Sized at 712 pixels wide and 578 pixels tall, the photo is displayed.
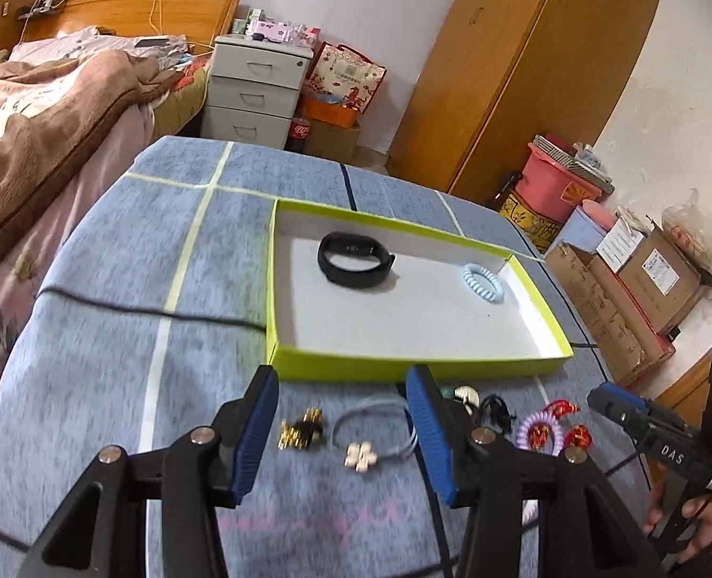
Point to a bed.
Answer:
(1, 136)

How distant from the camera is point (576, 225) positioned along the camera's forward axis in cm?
93.3

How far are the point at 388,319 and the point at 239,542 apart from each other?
188 millimetres

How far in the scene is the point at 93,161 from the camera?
420 mm

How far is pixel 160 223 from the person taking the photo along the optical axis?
0.235m

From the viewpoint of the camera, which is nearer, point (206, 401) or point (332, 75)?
point (206, 401)

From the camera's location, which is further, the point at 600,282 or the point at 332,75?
the point at 332,75

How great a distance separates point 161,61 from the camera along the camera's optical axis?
0.912m

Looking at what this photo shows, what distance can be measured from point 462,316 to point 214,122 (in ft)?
4.325

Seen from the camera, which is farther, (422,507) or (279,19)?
(279,19)

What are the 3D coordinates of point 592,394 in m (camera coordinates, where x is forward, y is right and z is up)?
(0.203, 0.192, -0.085)

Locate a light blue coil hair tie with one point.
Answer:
(484, 283)

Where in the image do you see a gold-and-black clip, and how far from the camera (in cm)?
(301, 433), 15.9 cm

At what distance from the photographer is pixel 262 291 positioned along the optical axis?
8.98 inches

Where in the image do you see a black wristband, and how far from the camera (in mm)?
(355,258), 292 mm

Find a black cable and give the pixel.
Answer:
(150, 312)

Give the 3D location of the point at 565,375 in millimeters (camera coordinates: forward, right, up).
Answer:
(287, 224, -91)

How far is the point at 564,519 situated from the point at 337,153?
1.745 m

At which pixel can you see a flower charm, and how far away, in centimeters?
(360, 457), 15.8 centimeters

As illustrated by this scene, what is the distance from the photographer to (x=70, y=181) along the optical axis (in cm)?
37.2

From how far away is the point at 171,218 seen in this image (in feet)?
0.801

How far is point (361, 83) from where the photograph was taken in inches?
54.84

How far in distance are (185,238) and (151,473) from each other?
0.213 metres
